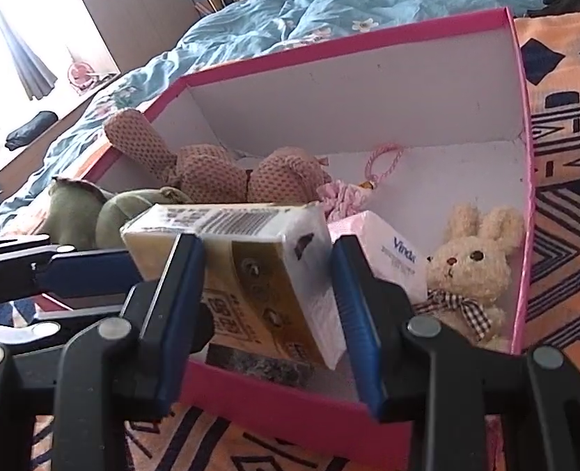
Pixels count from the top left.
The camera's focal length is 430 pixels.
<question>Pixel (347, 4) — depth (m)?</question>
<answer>0.899 m</answer>
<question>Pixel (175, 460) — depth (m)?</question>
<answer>0.223 m</answer>
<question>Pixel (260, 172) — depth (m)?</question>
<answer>0.294 m</answer>
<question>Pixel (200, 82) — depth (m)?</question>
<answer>0.357 m</answer>
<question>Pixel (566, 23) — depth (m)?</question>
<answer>0.346 m</answer>
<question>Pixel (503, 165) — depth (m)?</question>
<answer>0.264 m</answer>
